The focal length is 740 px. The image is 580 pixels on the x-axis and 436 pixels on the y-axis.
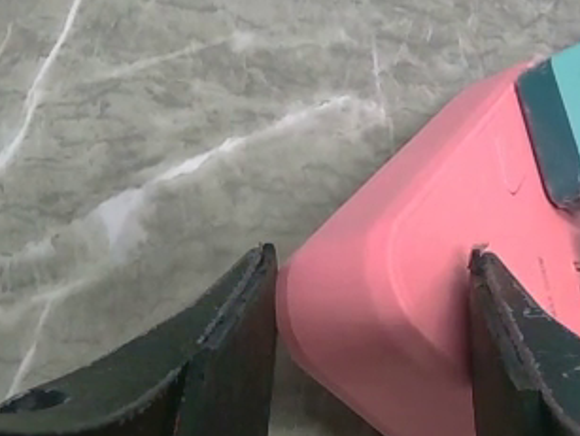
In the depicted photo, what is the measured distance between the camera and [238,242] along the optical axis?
0.626 feet

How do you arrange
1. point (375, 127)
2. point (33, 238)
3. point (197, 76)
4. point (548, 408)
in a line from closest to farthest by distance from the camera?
point (548, 408), point (33, 238), point (197, 76), point (375, 127)

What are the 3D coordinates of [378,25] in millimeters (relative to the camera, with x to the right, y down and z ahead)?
(29, -64, 241)

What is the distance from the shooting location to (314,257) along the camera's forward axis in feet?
0.458

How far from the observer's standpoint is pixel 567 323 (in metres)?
0.179

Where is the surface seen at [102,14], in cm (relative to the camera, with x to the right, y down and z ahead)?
(-4.7, -5.2, 19.5)

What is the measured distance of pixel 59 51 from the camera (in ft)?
0.612

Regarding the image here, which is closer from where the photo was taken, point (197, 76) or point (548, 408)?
point (548, 408)

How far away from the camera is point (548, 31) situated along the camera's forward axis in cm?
28.6

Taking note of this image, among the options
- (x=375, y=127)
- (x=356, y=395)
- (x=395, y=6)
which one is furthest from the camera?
(x=395, y=6)

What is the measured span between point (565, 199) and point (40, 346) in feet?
0.421

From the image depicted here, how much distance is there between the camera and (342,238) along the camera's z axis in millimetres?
139

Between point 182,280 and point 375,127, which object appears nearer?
point 182,280

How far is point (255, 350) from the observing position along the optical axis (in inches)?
4.58

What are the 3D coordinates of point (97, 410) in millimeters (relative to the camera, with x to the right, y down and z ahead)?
(-18, 19, 76)

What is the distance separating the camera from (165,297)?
6.99 inches

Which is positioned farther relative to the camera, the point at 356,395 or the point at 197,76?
the point at 197,76

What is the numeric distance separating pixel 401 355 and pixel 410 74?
0.130 m

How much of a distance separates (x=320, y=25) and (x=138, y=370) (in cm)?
16.1

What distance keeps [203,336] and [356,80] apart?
143mm

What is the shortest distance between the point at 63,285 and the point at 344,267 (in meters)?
0.067

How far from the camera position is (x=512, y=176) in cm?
17.9

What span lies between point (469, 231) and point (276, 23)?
3.87 inches
